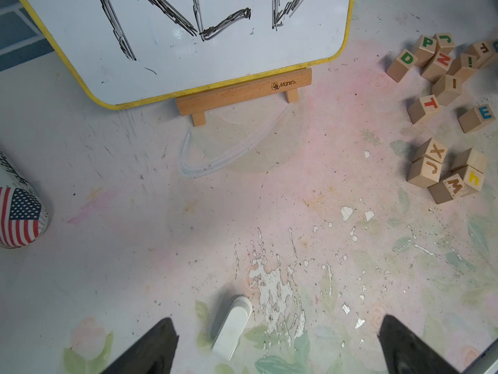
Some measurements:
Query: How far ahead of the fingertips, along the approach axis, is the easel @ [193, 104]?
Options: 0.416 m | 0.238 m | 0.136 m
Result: 0.238 m
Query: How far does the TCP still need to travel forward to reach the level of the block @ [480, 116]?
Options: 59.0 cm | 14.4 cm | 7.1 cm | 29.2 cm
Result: 29.2 cm
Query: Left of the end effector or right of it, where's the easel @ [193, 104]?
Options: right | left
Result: left
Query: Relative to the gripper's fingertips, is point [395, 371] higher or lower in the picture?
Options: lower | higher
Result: lower
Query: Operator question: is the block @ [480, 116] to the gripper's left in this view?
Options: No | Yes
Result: No
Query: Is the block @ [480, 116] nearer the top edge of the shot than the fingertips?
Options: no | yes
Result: yes
